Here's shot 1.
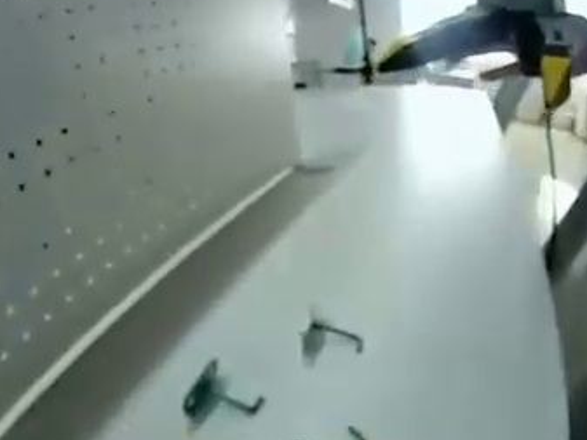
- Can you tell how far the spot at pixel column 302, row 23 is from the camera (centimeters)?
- From where the picture was taken, the spot at pixel column 302, row 23 is about 465.3 centimetres away.
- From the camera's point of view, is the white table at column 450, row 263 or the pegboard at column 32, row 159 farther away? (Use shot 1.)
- Between the pegboard at column 32, row 159 and the white table at column 450, row 263, the one lying at greater depth is the white table.
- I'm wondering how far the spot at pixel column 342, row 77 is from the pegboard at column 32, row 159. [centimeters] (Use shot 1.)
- A straight line from the pegboard at column 32, row 159 to the spot at pixel column 342, row 77 would be 219.1 centimetres long.
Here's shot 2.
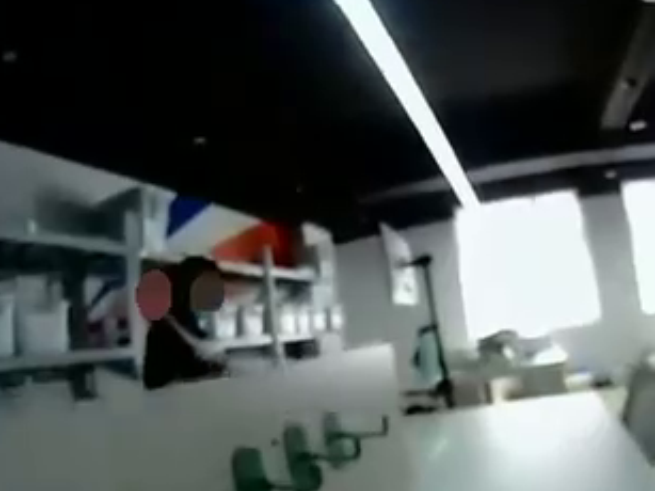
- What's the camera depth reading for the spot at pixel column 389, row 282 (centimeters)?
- The distance between the lens and the spot at pixel column 389, row 282 is 202.9 centimetres.
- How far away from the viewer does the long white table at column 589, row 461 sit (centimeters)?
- The distance from the camera to the long white table at column 589, row 461 is 83.1 centimetres.
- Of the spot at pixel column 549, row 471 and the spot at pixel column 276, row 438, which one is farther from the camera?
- Looking at the spot at pixel column 276, row 438 and the spot at pixel column 549, row 471, the one further back is the spot at pixel column 549, row 471.
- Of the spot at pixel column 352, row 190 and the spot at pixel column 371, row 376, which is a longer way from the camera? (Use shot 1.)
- Of the pair the spot at pixel column 352, row 190 and the spot at pixel column 371, row 376, the one farther out is the spot at pixel column 352, row 190.
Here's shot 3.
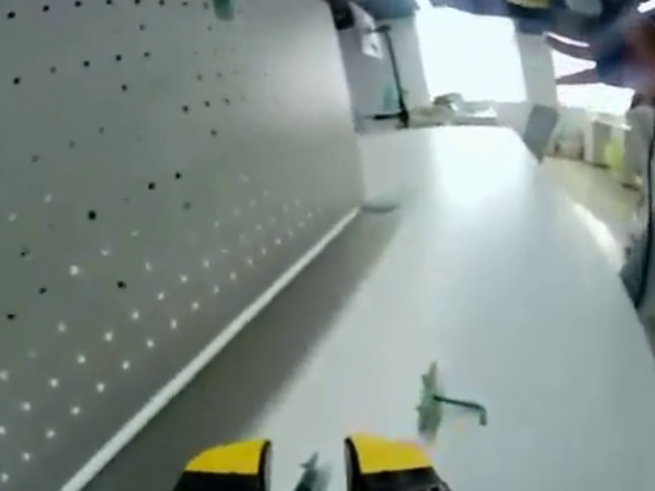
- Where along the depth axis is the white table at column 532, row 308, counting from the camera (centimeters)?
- Seen from the camera, the white table at column 532, row 308 lies at a depth of 24.7 centimetres.
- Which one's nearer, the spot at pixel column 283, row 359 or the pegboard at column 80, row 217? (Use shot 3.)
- Of the two, the spot at pixel column 283, row 359 and the pegboard at column 80, row 217, the one nearest the camera is the pegboard at column 80, row 217.
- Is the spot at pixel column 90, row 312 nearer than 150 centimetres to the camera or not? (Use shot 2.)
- no
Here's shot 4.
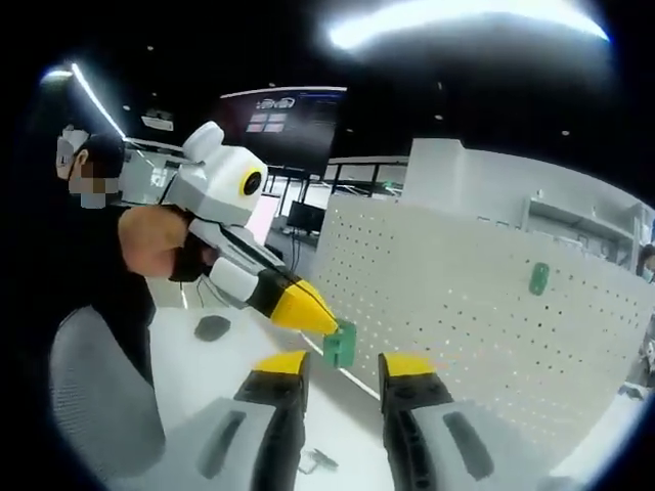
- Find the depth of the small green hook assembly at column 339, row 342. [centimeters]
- The small green hook assembly at column 339, row 342 has a depth from the camera of 15.1 centimetres.
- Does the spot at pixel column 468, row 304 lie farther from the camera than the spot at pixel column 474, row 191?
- no
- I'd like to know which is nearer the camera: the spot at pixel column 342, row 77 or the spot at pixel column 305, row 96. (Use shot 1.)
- Comparing how far the spot at pixel column 342, row 77 and the spot at pixel column 305, row 96 are from the camera, the nearer is the spot at pixel column 305, row 96.
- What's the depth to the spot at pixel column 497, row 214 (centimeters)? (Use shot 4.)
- From the lens, the spot at pixel column 497, row 214 is about 208.8 centimetres away.
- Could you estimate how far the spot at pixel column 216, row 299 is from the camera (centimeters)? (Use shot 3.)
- The depth of the spot at pixel column 216, row 299 is 26.9 centimetres.
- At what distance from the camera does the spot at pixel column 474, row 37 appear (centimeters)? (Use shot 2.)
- The range from the camera to the spot at pixel column 474, row 37 is 274.1 centimetres.
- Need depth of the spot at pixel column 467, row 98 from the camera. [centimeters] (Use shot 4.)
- Looking through the camera, the spot at pixel column 467, row 98 is about 163.2 centimetres away.
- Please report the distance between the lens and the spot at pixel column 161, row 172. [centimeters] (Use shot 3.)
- The distance from the camera to the spot at pixel column 161, row 172 is 21.6 centimetres.
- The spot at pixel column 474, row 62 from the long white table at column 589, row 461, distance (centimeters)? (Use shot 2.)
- The long white table at column 589, row 461 lies at a distance from the spot at pixel column 474, row 62 of about 292.4 centimetres.
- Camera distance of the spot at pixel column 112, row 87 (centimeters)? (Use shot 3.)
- The scene depth at the spot at pixel column 112, row 87 is 16.9 centimetres.
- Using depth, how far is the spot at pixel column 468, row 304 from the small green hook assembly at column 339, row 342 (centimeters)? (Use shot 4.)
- A string stretched from the spot at pixel column 468, row 304 to the small green hook assembly at column 339, row 342 would measure 22.1 centimetres.
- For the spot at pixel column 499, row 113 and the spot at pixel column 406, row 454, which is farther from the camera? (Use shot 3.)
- Between the spot at pixel column 499, row 113 and the spot at pixel column 406, row 454, the more distant from the lens is the spot at pixel column 499, row 113.
